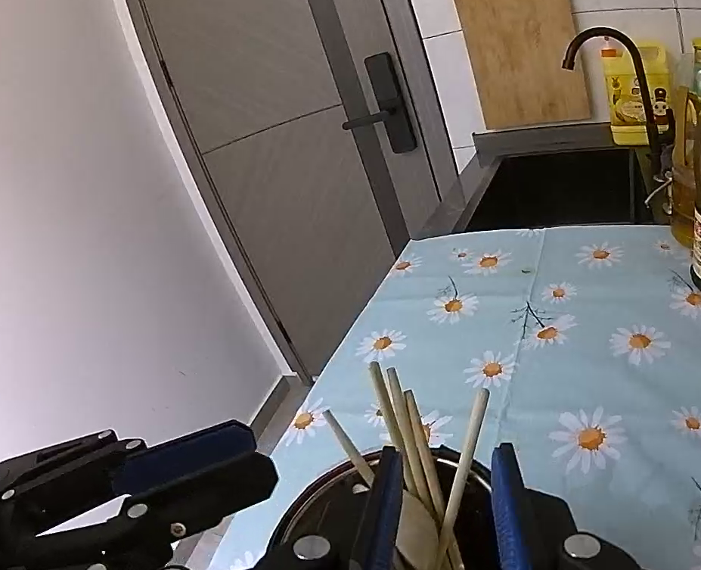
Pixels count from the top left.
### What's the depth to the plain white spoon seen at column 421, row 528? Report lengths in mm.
171

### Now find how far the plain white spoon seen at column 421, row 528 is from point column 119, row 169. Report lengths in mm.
1553

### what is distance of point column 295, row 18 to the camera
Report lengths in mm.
1137

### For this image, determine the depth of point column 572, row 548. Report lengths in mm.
66

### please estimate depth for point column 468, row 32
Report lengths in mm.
942

